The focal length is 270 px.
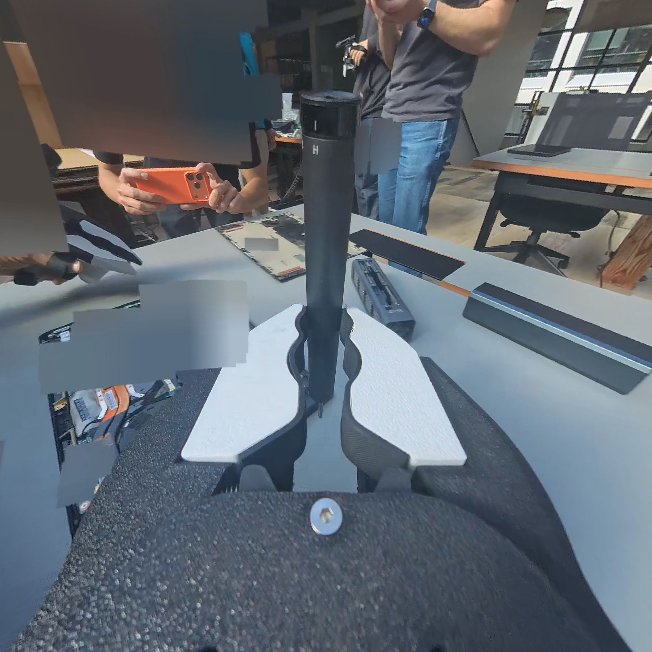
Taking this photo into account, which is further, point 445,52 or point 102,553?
point 445,52

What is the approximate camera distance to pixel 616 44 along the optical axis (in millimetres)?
4367

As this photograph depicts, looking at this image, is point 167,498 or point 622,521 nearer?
point 167,498

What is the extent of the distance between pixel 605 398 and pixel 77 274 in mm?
678

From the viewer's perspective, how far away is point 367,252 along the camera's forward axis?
22.15 inches

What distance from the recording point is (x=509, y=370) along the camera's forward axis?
0.31m

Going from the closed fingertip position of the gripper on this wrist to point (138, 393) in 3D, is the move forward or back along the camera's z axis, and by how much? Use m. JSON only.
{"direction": "forward", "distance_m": 0.133}

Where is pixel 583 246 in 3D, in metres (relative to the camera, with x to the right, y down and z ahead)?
(2.231, -0.690, 2.369)

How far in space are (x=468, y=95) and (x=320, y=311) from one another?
6.90m

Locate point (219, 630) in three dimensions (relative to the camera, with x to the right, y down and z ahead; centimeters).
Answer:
(-1.5, 4.2, 3.8)

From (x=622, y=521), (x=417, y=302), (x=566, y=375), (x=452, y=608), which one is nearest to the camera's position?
(x=452, y=608)

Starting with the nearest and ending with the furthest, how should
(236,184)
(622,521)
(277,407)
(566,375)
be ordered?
(277,407) → (622,521) → (566,375) → (236,184)

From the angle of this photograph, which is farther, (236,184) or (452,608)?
(236,184)

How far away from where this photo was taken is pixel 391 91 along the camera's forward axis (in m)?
1.11

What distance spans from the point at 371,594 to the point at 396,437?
0.104 feet

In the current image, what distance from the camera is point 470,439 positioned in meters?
0.07

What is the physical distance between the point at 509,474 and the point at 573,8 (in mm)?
8141

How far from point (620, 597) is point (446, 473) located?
232mm

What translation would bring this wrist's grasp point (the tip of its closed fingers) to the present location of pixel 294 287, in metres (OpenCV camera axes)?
(-0.053, -0.055, 0.312)

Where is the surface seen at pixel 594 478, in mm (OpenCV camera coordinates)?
(217, 123, 221)

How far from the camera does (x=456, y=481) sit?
0.06 meters

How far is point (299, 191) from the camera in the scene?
3.83 m

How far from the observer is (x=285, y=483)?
220mm

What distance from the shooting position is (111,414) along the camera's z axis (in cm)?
25.9

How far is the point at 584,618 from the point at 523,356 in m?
0.35

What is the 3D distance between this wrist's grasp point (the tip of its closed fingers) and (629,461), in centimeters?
29.7

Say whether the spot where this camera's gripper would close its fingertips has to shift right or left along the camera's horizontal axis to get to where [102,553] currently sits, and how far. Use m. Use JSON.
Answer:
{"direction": "left", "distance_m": 0.039}
